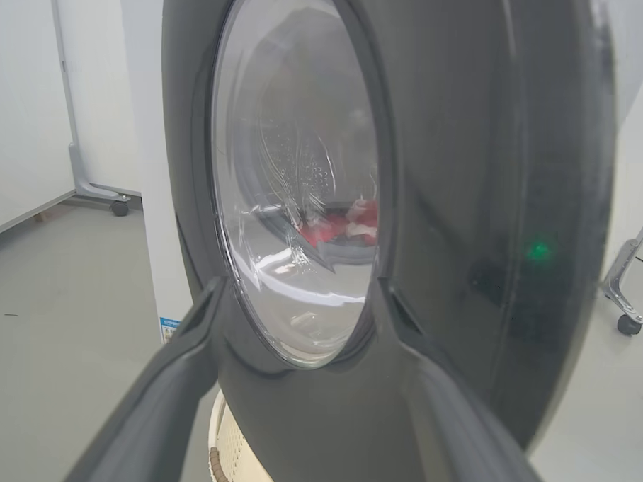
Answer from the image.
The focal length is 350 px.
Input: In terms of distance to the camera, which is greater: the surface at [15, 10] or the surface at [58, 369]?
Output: surface at [15, 10]
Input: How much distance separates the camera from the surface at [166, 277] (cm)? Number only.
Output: 54.4
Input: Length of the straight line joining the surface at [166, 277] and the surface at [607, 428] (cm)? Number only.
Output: 88.7
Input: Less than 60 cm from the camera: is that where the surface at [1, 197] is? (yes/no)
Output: No.
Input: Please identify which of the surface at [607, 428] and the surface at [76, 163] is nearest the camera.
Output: surface at [607, 428]
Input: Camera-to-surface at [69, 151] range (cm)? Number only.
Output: 109.9
